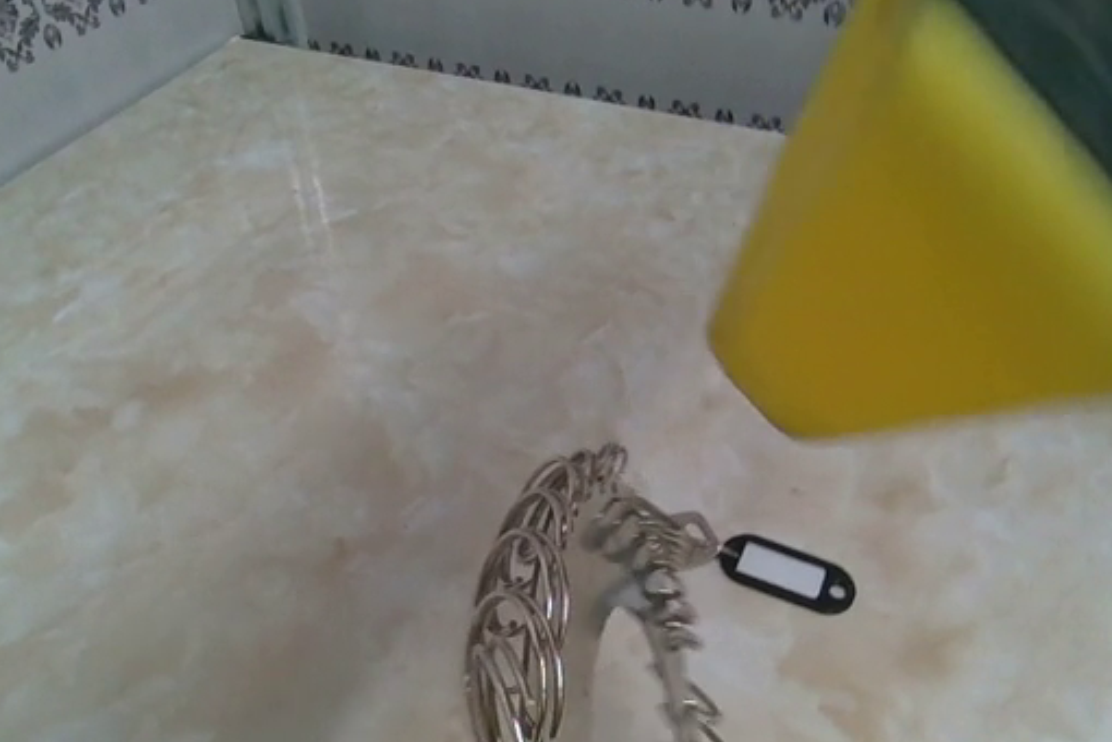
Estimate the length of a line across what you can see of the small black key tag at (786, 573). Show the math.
Actual size ~ 4.9 cm
Edge pixels: (720, 550), (854, 597)
Apparent size = sqrt((854 - 720)**2 + (597 - 550)**2) = 142 px
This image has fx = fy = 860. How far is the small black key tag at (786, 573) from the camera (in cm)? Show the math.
Depth = focal length * actual size / apparent size = 860 * 4.9 / 142 = 29.7 cm
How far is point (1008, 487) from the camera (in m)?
0.334
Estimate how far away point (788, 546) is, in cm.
31.6
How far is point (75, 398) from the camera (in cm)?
38.7
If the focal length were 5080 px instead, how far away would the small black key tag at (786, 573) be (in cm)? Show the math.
Depth = focal length * actual size / apparent size = 5080 * 4.9 / 142 = 175.3 cm
